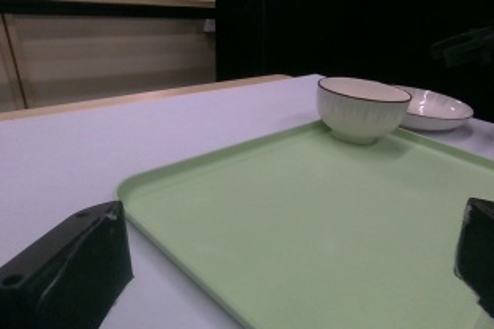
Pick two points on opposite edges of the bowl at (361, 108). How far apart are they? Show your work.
Actual span ≈ 10.2 cm
Opposite edges: (317, 103), (403, 120)
Span in pixels = √((403 - 317)² + (120 - 103)²) = 88 px
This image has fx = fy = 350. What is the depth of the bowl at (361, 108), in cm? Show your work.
Distance from the camera = focal length × actual span / span in pixels = 350 × 10.2 / 88 = 40.6 cm
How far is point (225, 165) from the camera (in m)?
0.347
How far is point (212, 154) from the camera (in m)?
0.348
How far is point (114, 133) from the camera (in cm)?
40.2
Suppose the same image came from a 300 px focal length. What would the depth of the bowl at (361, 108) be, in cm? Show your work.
Distance from the camera = focal length × actual span / span in pixels = 300 × 10.2 / 88 = 34.8 cm
